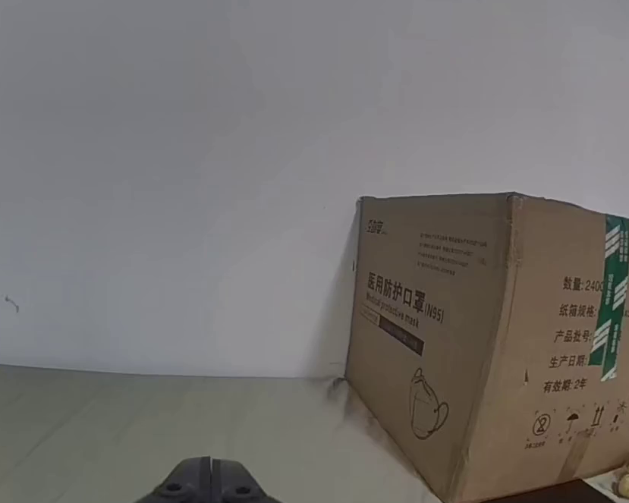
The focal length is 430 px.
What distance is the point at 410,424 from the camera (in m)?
0.800

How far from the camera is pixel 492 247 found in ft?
2.043

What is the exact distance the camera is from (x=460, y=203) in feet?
2.349

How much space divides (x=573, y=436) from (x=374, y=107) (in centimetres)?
91.7

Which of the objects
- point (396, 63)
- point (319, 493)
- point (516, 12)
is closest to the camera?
point (319, 493)

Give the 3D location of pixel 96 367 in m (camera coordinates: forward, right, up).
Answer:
(1.021, -0.574, -0.312)

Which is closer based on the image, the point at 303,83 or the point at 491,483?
the point at 491,483

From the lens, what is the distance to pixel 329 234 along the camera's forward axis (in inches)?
45.60

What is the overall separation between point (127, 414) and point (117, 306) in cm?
33.1

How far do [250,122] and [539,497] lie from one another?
104.1cm

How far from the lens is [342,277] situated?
118.1cm

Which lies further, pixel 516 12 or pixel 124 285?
pixel 516 12

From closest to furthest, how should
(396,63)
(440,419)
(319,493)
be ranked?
(319,493) → (440,419) → (396,63)

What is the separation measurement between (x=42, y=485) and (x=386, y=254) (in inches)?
32.89

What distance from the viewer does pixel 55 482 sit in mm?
510

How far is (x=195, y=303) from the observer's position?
1.076 metres

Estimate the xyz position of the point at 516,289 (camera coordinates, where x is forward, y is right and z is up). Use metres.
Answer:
(0.596, 0.296, -0.049)

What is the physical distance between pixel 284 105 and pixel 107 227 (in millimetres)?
555

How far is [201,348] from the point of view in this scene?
3.578 ft

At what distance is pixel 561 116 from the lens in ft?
4.434

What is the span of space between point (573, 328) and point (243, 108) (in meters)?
0.879

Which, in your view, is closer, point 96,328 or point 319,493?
point 319,493

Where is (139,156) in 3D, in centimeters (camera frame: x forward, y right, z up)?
(100.2, -42.6, 24.5)
